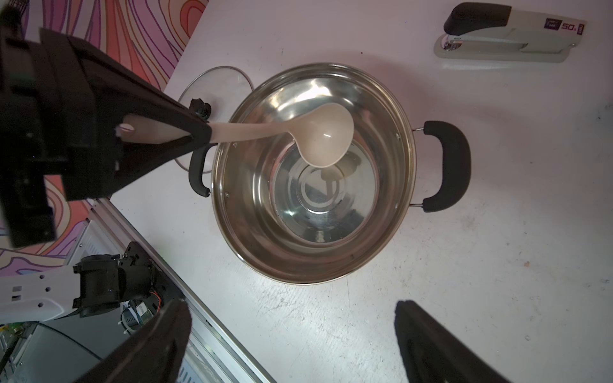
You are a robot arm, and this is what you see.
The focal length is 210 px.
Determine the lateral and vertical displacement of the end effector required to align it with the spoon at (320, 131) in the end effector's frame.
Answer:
3.3 cm right, 2.1 cm up
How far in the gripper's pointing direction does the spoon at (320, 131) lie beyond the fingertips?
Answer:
around 25.3 cm
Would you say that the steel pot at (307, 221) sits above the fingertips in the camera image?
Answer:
yes
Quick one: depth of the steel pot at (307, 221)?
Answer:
around 36.9 cm
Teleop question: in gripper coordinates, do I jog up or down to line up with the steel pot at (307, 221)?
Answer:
down
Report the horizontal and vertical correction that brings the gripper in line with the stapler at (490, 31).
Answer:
25.4 cm right, 13.7 cm up
